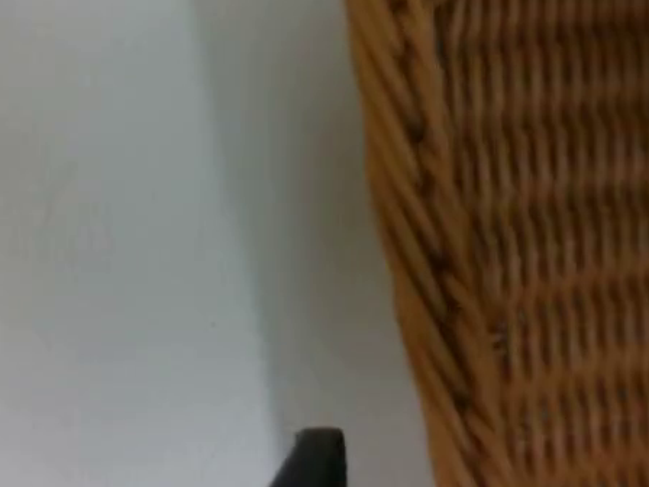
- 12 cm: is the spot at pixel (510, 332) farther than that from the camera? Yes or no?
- Yes.
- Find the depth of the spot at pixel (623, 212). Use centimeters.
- 24 cm.
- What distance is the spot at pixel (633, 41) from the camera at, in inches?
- 9 in.
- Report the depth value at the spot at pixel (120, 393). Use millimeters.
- 207 mm.
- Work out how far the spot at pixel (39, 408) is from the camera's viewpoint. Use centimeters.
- 20 cm.
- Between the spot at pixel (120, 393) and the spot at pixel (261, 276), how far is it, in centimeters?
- 4 cm.
